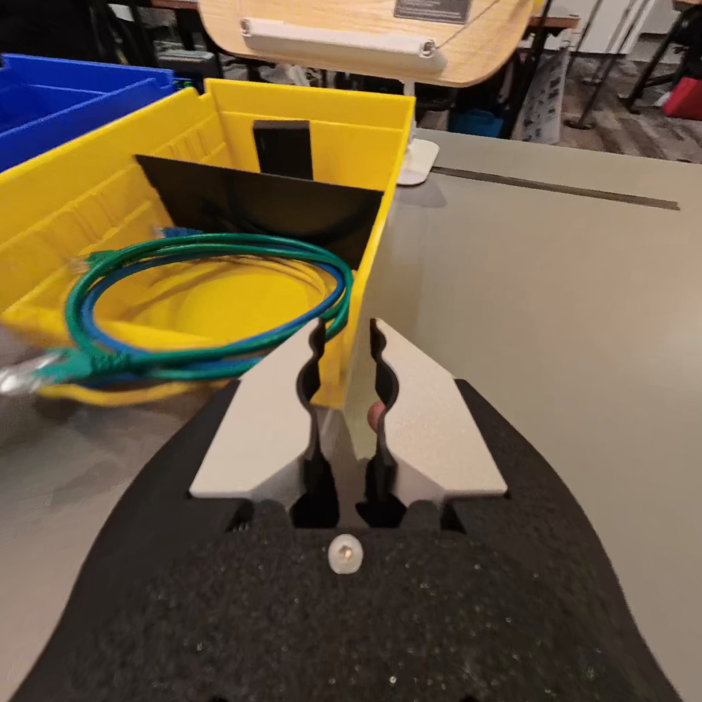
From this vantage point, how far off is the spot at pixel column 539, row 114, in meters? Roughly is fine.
1.75 m.
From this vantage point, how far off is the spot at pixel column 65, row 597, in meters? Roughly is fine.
0.13 m.
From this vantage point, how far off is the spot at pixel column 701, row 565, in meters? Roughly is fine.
0.15 m.
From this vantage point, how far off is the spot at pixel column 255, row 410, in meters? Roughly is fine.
0.08 m.
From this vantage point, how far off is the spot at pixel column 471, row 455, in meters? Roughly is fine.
0.07 m.
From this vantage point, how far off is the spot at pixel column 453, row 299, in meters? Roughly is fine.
0.26 m.
